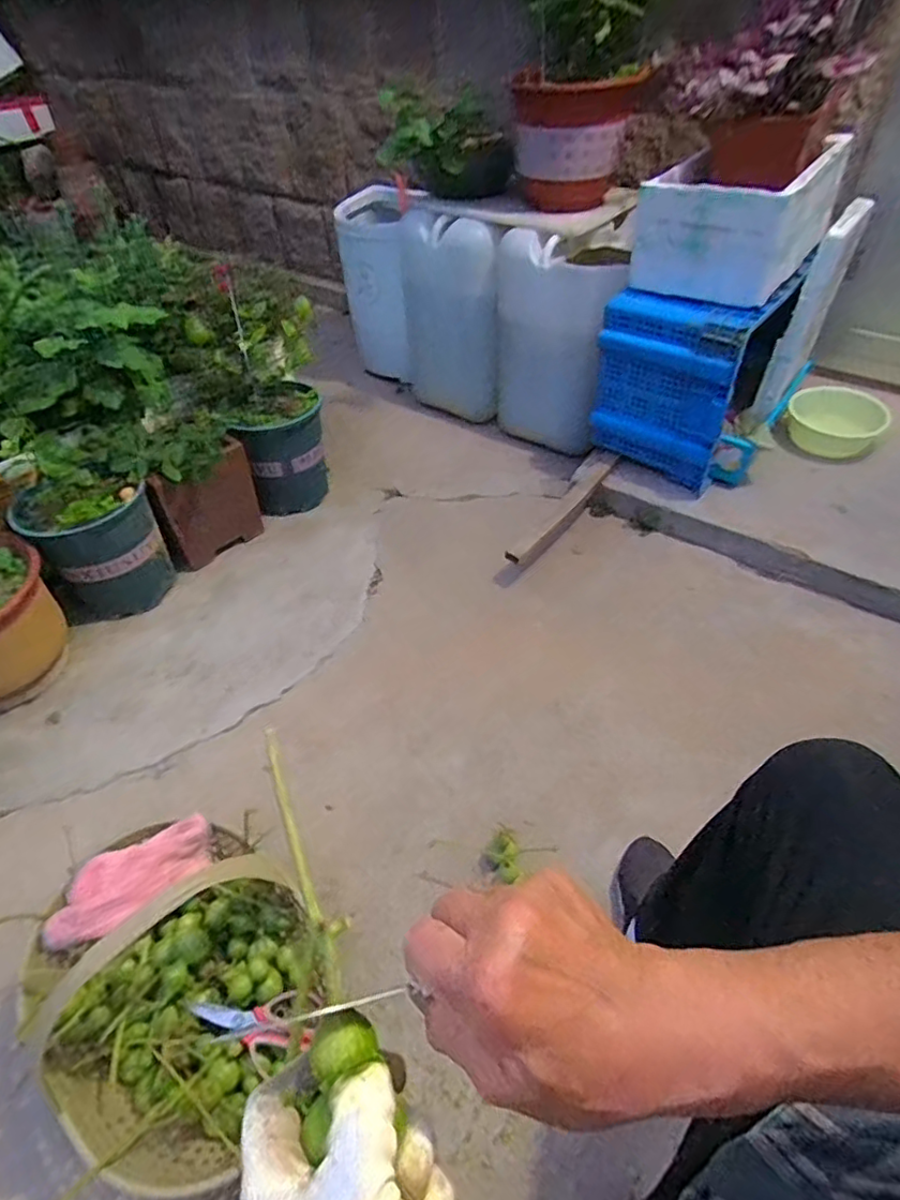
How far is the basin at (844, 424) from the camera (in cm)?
149.1
